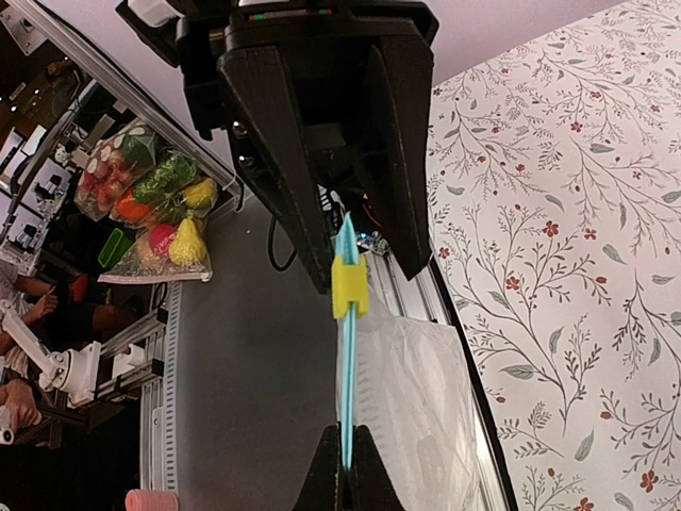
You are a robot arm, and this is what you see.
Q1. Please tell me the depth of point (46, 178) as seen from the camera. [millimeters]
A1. 2827 mm.

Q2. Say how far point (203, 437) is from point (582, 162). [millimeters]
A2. 637 mm.

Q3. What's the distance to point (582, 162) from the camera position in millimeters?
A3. 364 mm.

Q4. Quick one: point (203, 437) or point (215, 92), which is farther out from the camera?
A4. Point (203, 437).

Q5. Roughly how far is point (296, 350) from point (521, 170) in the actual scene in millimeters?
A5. 368 mm.

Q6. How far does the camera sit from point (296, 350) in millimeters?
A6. 458 mm.

